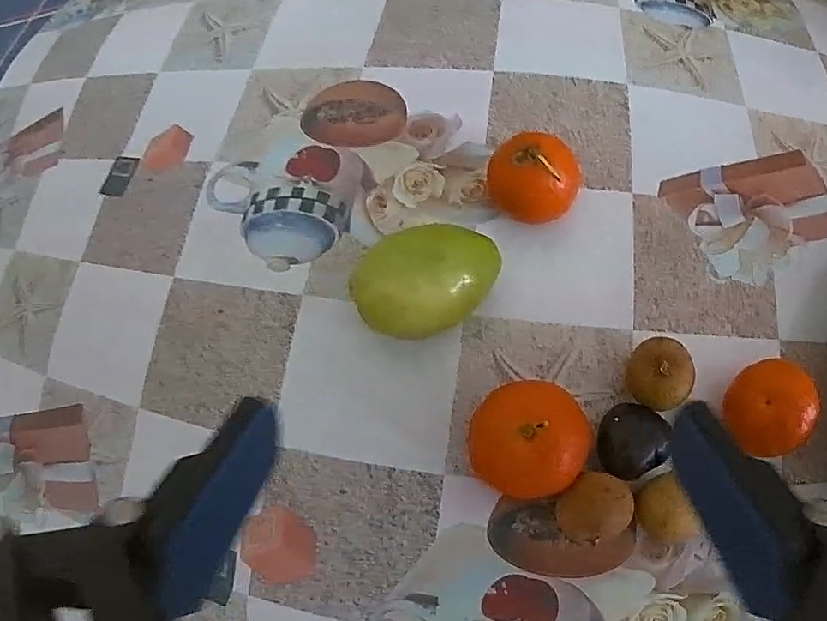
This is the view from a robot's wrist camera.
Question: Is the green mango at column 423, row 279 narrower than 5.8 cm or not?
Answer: yes

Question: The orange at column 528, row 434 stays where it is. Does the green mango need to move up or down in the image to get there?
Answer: down

